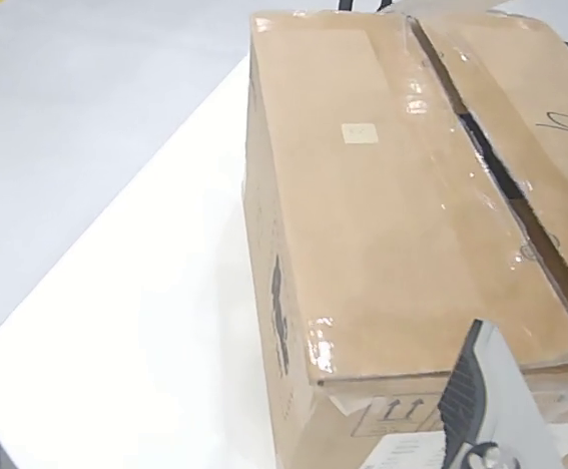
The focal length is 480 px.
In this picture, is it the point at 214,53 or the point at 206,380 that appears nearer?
the point at 206,380

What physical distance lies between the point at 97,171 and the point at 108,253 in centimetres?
111.1

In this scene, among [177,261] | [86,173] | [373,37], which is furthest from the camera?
[86,173]

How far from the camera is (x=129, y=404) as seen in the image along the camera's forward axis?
0.325m

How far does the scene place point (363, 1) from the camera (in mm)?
2256

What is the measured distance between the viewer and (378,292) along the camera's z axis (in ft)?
0.689

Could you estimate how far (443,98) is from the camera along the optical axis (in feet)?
1.031

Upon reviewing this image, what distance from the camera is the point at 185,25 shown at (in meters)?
2.097

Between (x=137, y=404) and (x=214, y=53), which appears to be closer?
(x=137, y=404)

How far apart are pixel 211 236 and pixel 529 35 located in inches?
11.44

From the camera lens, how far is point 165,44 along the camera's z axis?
198.2 centimetres

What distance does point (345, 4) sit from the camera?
94.0 cm

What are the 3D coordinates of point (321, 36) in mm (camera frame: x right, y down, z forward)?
(25, -136, 358)

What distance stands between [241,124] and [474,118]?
322mm

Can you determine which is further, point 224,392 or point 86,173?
point 86,173

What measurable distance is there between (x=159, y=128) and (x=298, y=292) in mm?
1495

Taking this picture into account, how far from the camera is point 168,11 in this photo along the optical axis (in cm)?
218.0

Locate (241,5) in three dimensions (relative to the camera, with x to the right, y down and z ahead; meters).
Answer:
(-0.188, -0.994, 2.231)

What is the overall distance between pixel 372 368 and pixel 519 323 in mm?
68

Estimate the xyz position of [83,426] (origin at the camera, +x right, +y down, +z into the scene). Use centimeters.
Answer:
(-13.9, 13.2, 30.7)

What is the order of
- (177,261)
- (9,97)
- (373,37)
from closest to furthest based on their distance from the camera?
(373,37) < (177,261) < (9,97)

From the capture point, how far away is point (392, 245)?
0.230 meters

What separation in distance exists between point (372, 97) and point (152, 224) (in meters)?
0.238
